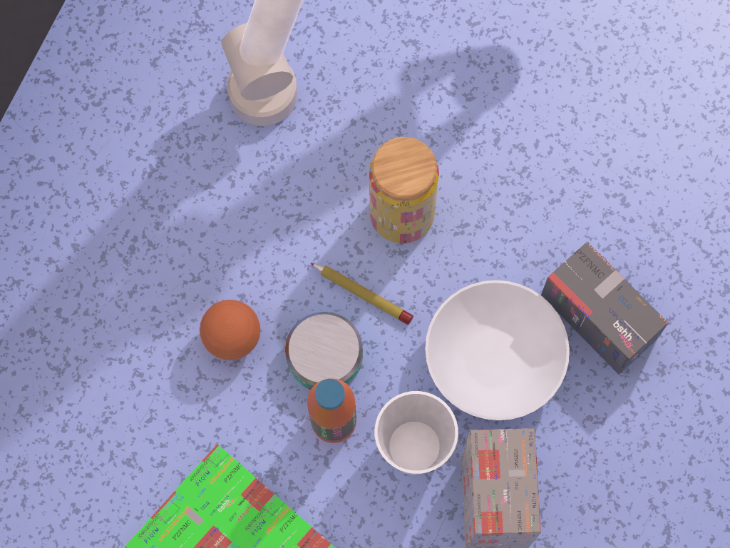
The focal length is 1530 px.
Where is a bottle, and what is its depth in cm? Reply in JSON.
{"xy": [332, 410], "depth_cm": 156.0}
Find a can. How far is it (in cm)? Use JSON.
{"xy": [324, 349], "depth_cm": 167.0}
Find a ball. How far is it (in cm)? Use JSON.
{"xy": [229, 330], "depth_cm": 164.5}
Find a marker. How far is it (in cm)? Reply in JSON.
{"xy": [363, 293], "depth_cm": 171.1}
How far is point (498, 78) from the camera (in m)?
1.799
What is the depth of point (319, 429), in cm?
162.3
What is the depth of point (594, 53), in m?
1.807
